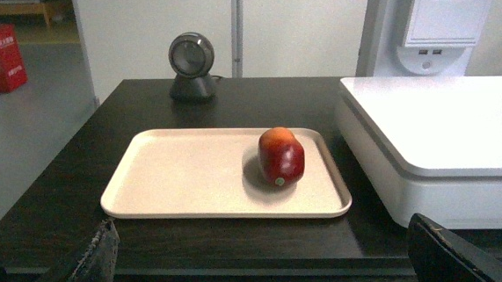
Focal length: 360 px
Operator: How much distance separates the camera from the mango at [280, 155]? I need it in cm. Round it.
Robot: 43
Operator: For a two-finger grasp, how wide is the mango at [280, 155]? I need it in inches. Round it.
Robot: 2
